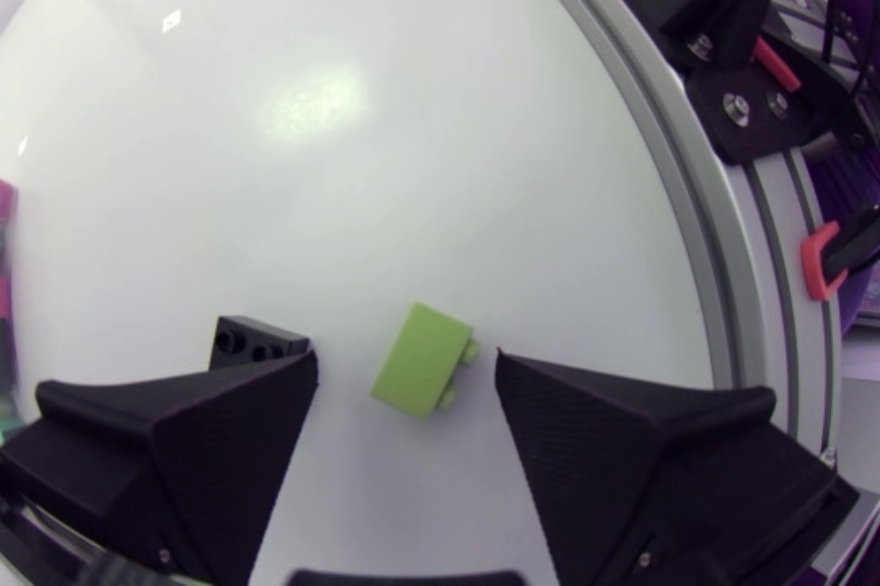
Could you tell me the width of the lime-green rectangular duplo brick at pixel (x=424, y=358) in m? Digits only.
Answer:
0.019
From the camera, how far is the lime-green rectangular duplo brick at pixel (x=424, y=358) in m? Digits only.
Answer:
0.104
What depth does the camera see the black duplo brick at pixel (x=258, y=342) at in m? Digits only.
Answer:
0.121
